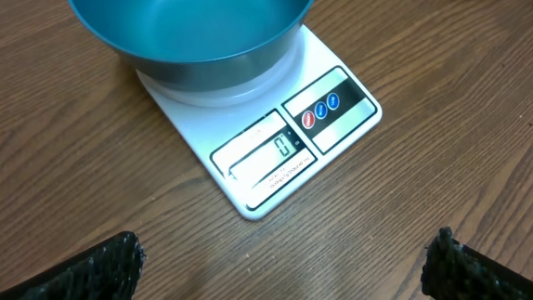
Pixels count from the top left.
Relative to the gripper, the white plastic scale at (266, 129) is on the left.
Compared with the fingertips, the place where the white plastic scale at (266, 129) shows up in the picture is higher.
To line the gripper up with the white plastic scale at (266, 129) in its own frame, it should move 0.018 m to the left and 0.026 m down.
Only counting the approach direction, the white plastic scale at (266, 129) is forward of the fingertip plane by 0.154 m.
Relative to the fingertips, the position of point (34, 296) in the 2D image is lower.
